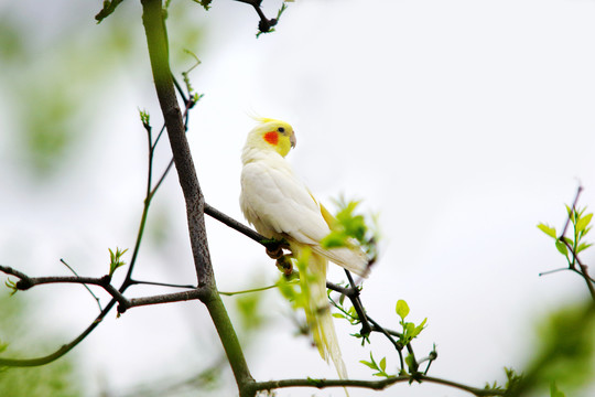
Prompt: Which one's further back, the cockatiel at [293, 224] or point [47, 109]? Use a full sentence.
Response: Measured from the camera, the farther of the cockatiel at [293, 224] and point [47, 109] is the cockatiel at [293, 224].

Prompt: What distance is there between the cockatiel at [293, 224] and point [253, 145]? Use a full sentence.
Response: Point [253, 145] lies at a distance from the cockatiel at [293, 224] of about 8.2 inches.

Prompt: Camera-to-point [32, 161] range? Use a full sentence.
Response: The distance from the camera to point [32, 161] comes out to 20.5 inches.

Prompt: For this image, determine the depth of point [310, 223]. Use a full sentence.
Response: The range from the camera to point [310, 223] is 34.6 inches.

